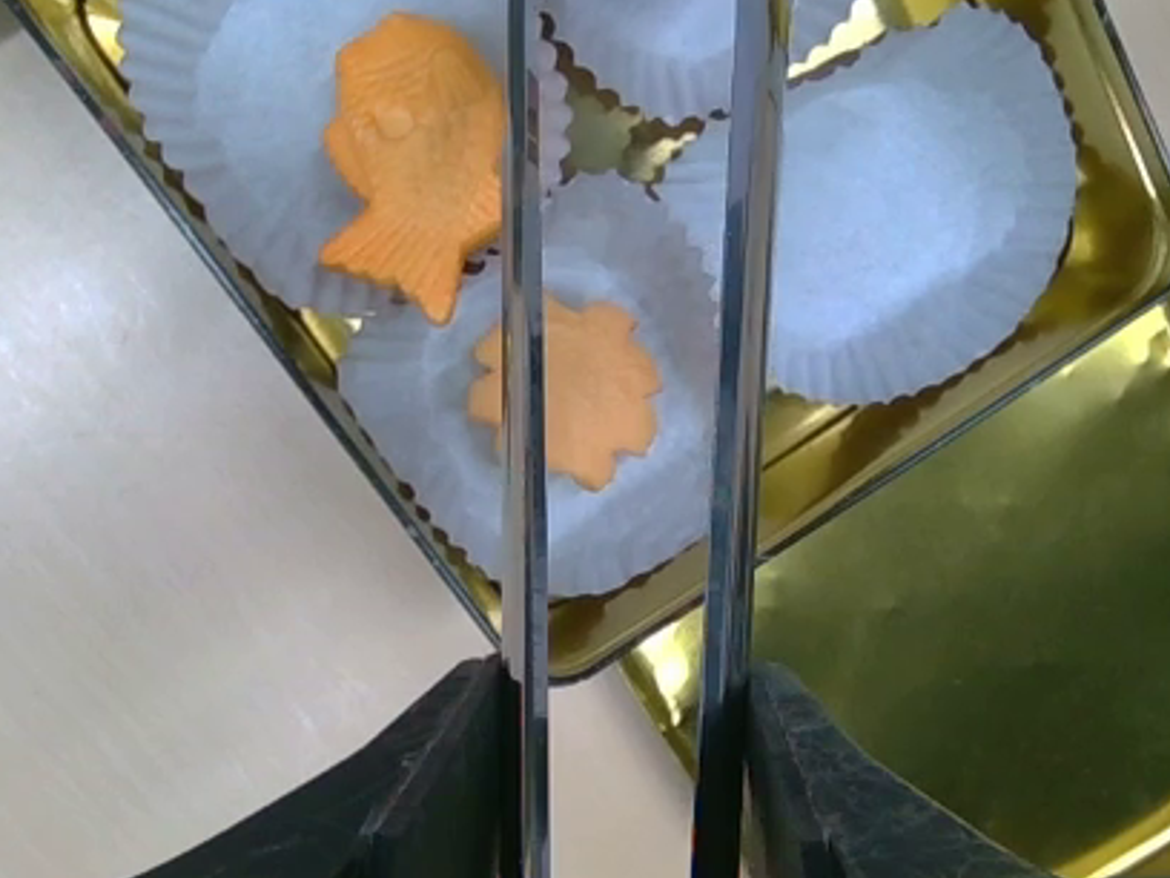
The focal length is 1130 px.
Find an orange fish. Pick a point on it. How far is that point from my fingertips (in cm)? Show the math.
Where the fingertips would meet: pixel (626, 680), depth ≈ 14.9 cm
Orange fish: pixel (417, 133), depth ≈ 22.0 cm
Ahead = object depth − fingertip depth = 22.0 − 14.9 = 7.1 cm
Right of the fingertips ≈ -4.4 cm
Down from the fingertips ≈ -10.0 cm
Straight-line distance = √(ahead² + right² + down²) = √(7.1² + (-4.4)² + (-10.0)²) = 13.0 cm
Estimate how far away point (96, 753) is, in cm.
27.5
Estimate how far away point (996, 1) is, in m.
0.243
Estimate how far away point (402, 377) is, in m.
0.241
